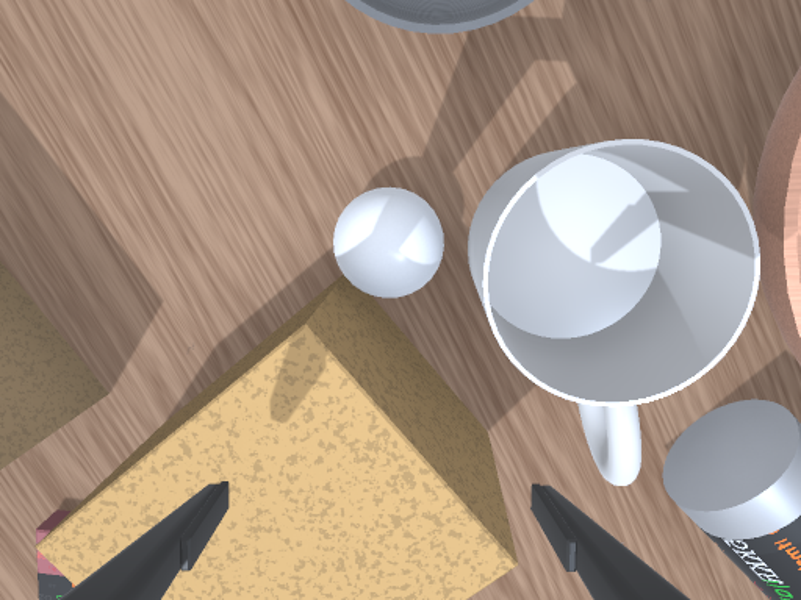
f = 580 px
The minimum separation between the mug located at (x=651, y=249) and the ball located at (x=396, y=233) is 10mm.
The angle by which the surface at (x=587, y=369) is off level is 90°.
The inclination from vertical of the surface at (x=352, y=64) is 90°.
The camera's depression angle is 77°.
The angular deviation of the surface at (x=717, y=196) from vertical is 0°.
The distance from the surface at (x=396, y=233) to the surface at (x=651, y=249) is 101mm.
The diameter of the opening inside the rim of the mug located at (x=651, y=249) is 72mm.
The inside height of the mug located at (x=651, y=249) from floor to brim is 64mm.
